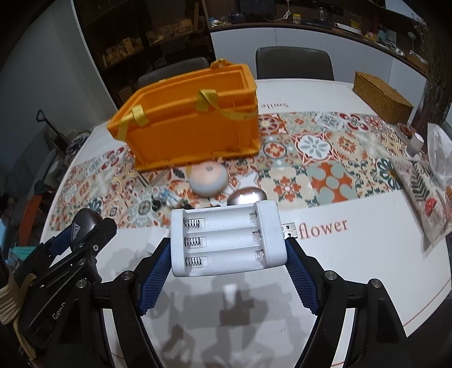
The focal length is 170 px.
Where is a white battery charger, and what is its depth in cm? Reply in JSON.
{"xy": [226, 243], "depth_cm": 11.1}
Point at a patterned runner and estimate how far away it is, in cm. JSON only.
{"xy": [319, 147], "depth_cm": 34.1}
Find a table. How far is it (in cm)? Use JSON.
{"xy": [367, 269], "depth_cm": 19.2}
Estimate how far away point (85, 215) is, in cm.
12.1
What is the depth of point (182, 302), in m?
0.22
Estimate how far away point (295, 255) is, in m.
0.09
